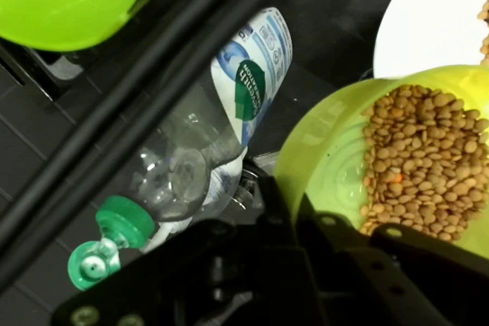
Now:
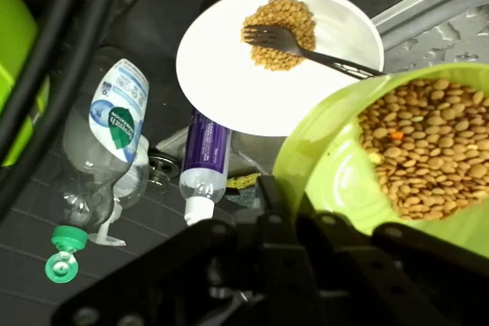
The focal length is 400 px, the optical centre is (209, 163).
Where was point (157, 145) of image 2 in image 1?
[256, 158]
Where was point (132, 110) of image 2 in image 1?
[267, 78]
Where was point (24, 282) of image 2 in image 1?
[35, 269]
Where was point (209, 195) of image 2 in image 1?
hidden
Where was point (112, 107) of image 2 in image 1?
[245, 58]
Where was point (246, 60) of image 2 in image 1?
[474, 48]
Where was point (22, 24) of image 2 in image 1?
out of view
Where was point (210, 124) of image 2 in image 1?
hidden
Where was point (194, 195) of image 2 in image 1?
hidden
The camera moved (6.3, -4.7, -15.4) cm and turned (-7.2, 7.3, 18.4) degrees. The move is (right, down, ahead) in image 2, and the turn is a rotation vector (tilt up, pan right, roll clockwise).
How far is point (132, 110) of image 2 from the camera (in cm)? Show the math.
Match in image 1: (267, 78)
Lens distortion: small
Corrected for the turn = (267, 78) rotated by (7.2, -7.3, -18.4) degrees = (179, 19)
Disparity in y = 19 - 110 = -91 px
Pixels from centre = 19 - 163 = -144 px
Depth = (focal length × move down - pixels from centre × move ahead) / disparity = (400 × (-4.7) - (-144) × (-15.4)) / (-91) = (-1880 - 2217.6) / (-91) = -4097.6 / (-91) = 45.0 cm
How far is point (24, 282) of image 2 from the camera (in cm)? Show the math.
Match in image 1: (35, 269)
Lens distortion: small
Corrected for the turn = (35, 269) rotated by (7.2, -7.3, -18.4) degrees = (15, 280)
Disparity in x = 15 - 24 = -9 px, too small to triangulate
Depth ≈ 50.8 cm
